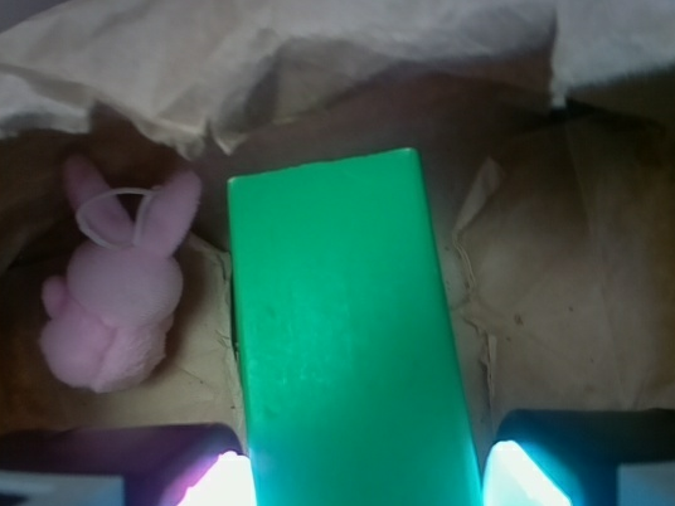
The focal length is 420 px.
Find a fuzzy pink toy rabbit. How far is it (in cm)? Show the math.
Pixel: (113, 293)
Endpoints: (67, 267), (182, 289)
Apparent size = sqrt((182 - 67)^2 + (289 - 267)^2) = 117 px
Physical size ≈ 3.8 cm
Distance = focal length * physical size / apparent size = 420 * 3.8 / 117 = 13.6 cm
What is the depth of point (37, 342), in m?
0.175
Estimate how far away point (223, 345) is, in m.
0.177
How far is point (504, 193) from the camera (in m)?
0.159
